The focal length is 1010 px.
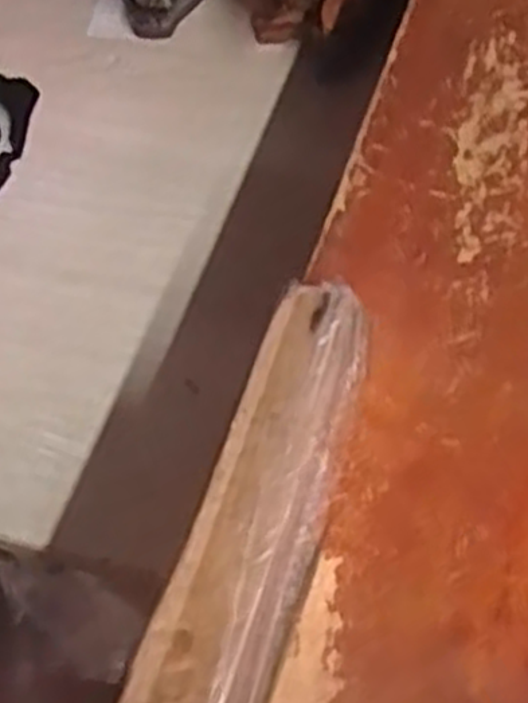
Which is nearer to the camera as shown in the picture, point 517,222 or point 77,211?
point 517,222

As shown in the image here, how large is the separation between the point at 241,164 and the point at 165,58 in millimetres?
135

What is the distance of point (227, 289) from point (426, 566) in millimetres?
319

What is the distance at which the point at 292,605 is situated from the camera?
371mm

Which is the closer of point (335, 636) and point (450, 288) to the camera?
point (335, 636)

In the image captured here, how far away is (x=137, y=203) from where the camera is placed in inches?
27.96

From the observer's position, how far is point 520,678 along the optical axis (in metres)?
0.348

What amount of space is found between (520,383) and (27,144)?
46.5 centimetres

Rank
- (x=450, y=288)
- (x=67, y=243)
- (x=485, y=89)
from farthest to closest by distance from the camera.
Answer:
(x=67, y=243) > (x=485, y=89) > (x=450, y=288)

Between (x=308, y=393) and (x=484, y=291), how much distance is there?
0.094 metres

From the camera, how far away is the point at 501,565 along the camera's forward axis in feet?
1.203

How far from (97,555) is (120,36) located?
411mm

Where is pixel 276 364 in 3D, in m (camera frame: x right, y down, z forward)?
(0.005, 0.005, 0.392)

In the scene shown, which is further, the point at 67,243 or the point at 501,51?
the point at 67,243

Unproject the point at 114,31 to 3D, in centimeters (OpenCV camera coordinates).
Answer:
(-12.0, -25.4, 78.9)

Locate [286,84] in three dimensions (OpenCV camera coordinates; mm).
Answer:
(16, -199, 737)

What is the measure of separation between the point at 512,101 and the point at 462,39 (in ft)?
0.152

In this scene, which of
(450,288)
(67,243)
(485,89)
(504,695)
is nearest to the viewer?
(504,695)

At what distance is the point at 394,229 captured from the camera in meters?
0.440

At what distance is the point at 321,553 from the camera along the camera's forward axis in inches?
14.89

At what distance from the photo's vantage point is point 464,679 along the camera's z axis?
1.151 feet

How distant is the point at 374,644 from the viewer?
362 mm

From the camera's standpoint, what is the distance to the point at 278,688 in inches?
14.11
